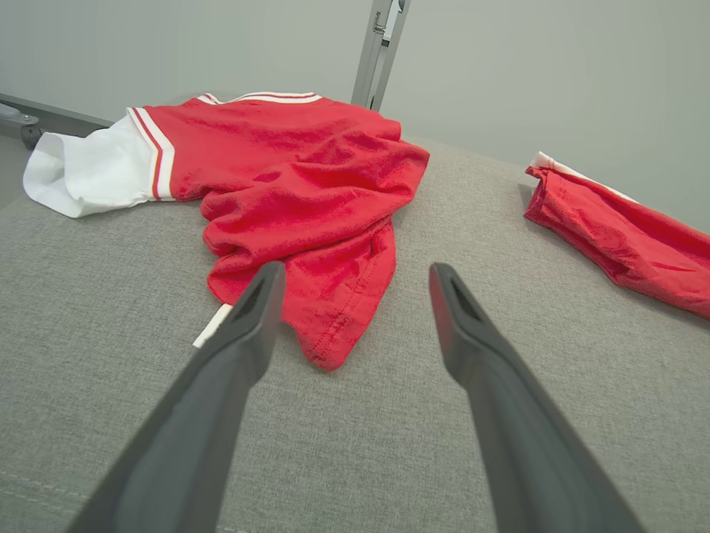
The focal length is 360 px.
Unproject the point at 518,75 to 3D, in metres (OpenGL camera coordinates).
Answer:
(0.305, 0.357, -0.666)

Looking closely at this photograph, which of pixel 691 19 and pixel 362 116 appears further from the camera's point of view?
pixel 691 19

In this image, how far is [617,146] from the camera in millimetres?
727

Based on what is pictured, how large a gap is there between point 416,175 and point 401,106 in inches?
19.94

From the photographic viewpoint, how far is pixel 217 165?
0.282 metres

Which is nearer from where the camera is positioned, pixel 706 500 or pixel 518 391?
pixel 518 391

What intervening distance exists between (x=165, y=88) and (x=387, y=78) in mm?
467

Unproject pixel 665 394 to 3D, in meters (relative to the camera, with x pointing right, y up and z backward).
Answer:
(0.208, -0.086, -0.242)

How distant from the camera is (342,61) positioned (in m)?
0.671

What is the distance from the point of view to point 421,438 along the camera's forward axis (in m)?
0.196

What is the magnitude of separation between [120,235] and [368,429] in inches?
7.98

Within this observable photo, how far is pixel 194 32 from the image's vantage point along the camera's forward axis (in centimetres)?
65.2

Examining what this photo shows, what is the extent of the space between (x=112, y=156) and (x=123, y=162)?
12 mm

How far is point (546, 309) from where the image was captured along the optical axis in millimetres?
265

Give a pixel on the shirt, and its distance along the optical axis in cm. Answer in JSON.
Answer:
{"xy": [285, 169], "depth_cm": 25.0}

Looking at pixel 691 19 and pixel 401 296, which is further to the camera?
pixel 691 19

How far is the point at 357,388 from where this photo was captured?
20.4 centimetres

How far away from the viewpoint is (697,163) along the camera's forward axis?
0.725 m
